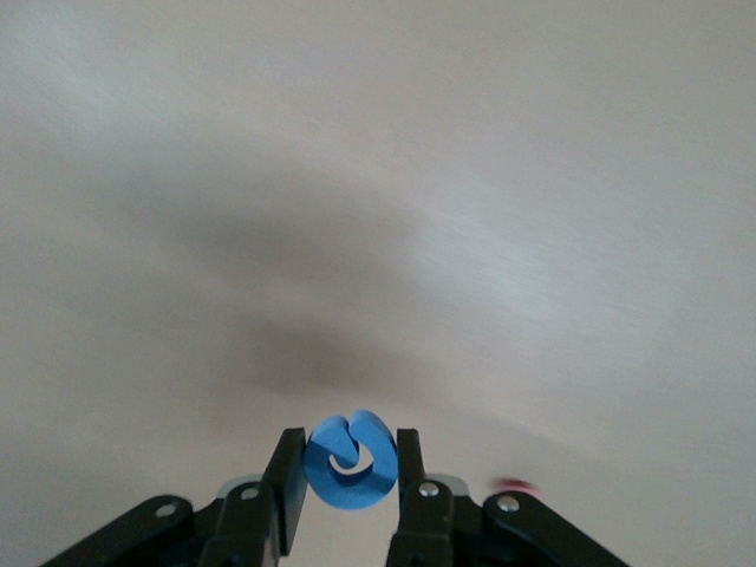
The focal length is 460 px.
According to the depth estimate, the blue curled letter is 14 cm from the camera.
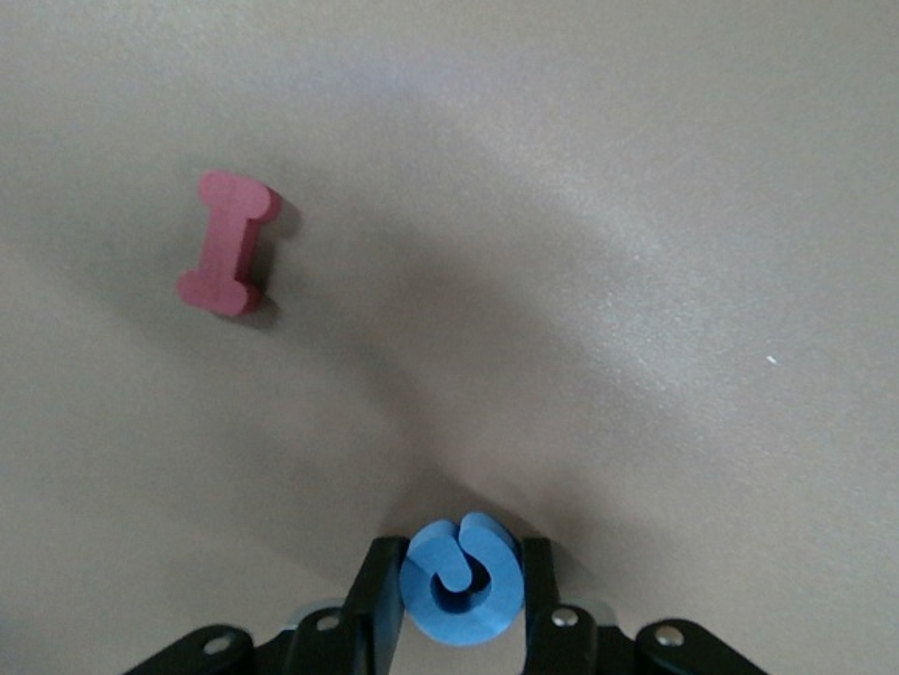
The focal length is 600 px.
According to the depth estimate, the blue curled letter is 14 cm from the camera.
